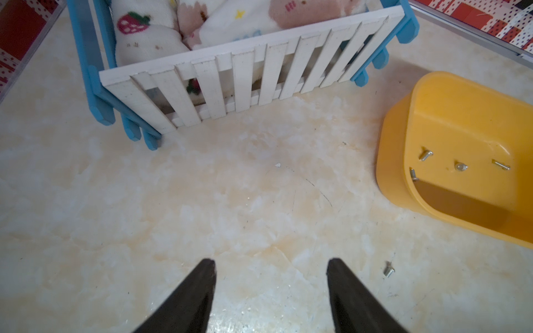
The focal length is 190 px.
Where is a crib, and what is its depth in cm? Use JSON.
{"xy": [117, 87], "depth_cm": 13.9}
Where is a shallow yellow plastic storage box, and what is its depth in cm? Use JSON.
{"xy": [458, 125], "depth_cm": 28.4}
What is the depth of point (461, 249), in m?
0.260
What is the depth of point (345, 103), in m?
0.272
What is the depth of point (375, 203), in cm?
25.3
